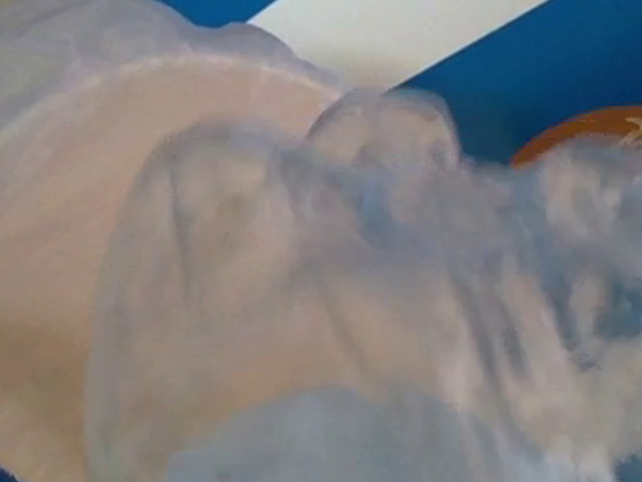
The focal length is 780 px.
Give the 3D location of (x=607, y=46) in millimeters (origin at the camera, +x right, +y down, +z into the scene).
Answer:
(196, -134, 513)

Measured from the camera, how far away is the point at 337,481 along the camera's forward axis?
0.213ft

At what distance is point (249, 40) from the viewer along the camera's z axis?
9.56 inches

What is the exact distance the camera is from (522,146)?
634 millimetres

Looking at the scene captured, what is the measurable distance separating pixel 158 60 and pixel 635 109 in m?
0.494

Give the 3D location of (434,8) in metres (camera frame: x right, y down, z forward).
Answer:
(0.069, -0.140, 0.461)

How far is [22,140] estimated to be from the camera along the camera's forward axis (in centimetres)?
17.2

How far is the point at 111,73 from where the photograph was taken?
7.40 inches

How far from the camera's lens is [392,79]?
52.6cm

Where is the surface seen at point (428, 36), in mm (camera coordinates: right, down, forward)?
(68, -130, 486)

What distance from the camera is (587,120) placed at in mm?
606

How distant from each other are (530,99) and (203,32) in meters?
0.392

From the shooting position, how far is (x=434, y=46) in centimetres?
49.5

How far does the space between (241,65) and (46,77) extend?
0.065m

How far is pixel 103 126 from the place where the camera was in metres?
0.210

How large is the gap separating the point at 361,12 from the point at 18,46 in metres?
0.299
